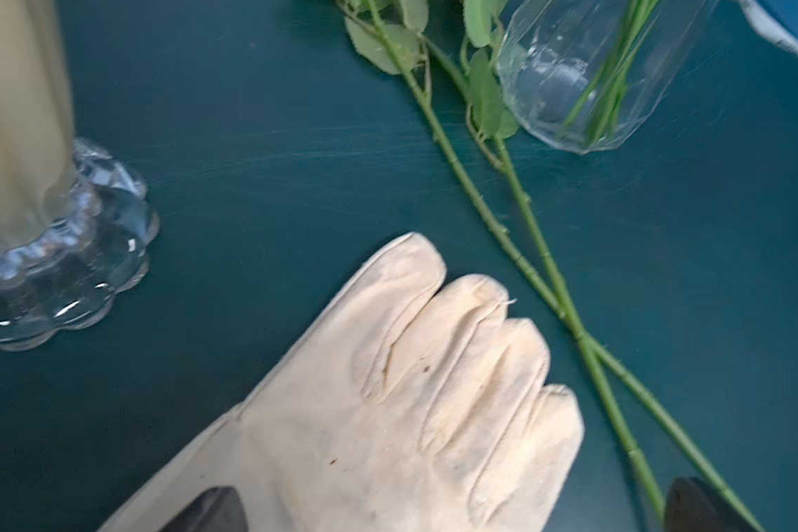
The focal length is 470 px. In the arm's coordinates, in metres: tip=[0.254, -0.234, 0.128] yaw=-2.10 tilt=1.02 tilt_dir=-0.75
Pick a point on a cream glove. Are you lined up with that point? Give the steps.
Cream glove: pixel (393, 454)
Spot straight below the gripper: (365, 492)
Offset right in the image: about 0.010 m
Offset up in the image: about 0.013 m
Image right, in the arm's axes = (cos(yaw), sin(yaw)) = (cos(-2.10), sin(-2.10)) = (-0.505, -0.863)
Image up, in the arm's axes = (-sin(yaw), cos(yaw)) = (0.863, -0.505)
Move = offset right * image right + offset up * image up = 0.010 * (-0.505, -0.863) + 0.013 * (0.863, -0.505) = (0.006, -0.015) m
Goal = tip + move = (0.254, -0.234) + (0.006, -0.015) = (0.260, -0.249) m
Length of the move = sqrt(0.006^2 + (-0.015)^2) = 0.016 m
Lined up (within 0.02 m)? 0.016 < 0.02, so yes
